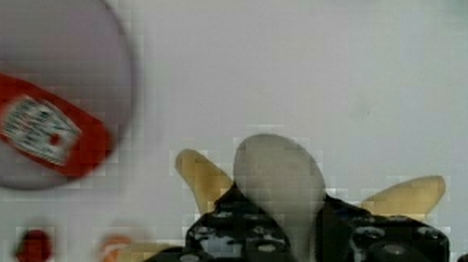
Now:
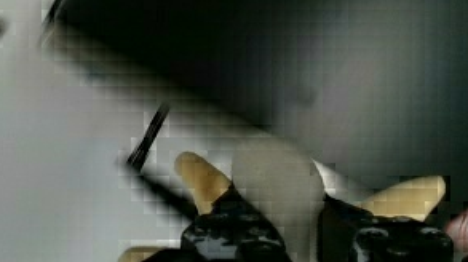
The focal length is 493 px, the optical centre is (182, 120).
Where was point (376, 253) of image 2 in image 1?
on the gripper
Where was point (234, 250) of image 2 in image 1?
on the gripper
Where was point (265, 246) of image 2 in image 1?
on the gripper
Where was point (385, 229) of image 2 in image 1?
on the gripper
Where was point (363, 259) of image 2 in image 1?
on the gripper
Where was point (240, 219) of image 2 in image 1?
on the gripper
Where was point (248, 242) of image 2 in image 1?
on the gripper
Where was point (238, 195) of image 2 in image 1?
on the gripper
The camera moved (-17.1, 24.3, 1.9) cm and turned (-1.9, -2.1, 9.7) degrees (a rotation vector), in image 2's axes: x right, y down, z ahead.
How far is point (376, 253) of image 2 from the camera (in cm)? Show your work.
Same point in image 1: it moves with the camera, so can't triangulate
Estimated depth ≈ 12.2 cm
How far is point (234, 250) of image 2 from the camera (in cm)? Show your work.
Same point in image 1: it moves with the camera, so can't triangulate
Estimated depth ≈ 11.6 cm
